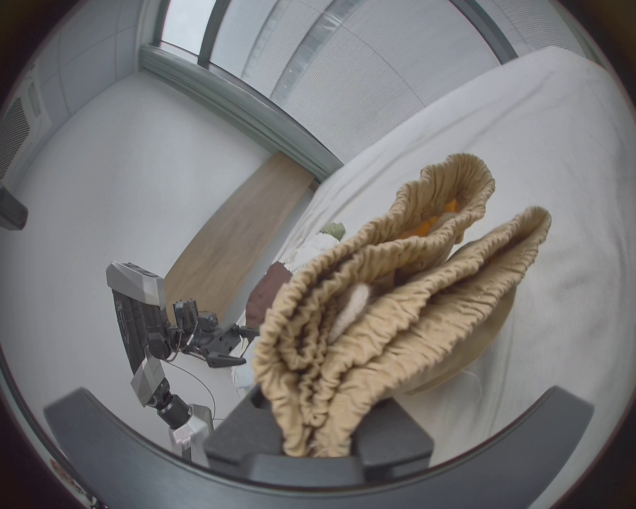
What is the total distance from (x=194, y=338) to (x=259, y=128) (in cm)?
142.5

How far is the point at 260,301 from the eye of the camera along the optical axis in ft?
1.98

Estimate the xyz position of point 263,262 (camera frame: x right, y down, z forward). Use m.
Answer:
(-0.337, 0.046, 1.066)

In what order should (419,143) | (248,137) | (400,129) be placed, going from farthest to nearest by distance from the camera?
1. (248,137)
2. (400,129)
3. (419,143)

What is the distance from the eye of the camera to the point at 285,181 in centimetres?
125.0

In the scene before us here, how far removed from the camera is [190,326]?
296 mm

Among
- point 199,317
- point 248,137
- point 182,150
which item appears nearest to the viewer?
point 199,317

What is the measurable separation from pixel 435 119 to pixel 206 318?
94.4cm

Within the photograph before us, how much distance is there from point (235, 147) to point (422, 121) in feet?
4.27

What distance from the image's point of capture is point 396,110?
2.659 ft

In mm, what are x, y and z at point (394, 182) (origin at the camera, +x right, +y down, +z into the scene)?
(224, -212, 450)

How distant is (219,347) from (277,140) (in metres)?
1.40

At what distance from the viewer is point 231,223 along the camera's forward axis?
0.99 m

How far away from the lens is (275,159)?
1.25 meters

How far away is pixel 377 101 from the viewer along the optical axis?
81.4 centimetres

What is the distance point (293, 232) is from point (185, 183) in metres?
0.82

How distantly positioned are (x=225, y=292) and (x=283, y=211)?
65.7cm

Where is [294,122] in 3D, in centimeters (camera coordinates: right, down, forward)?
(-16.6, -100.6, 110.5)

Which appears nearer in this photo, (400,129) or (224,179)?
(400,129)

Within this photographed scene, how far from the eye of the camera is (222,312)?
858mm

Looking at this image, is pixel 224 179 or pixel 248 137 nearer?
pixel 224 179

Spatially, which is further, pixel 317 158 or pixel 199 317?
pixel 317 158

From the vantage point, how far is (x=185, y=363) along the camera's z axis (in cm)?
73.7
